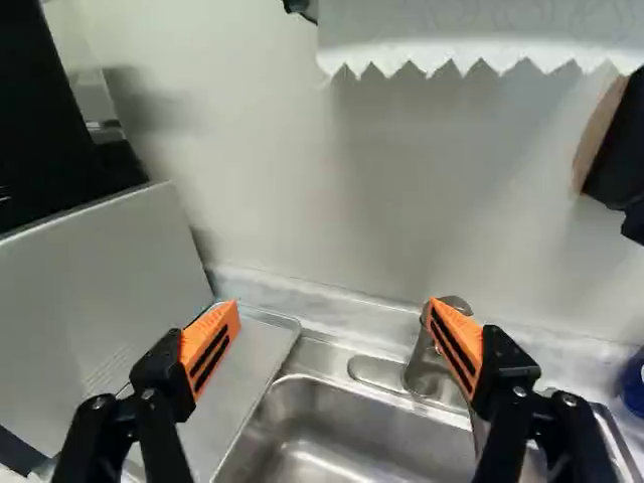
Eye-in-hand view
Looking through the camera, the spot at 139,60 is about 40cm away.
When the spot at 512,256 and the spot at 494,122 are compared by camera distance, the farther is the spot at 512,256.
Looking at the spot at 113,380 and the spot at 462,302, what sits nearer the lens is the spot at 462,302.
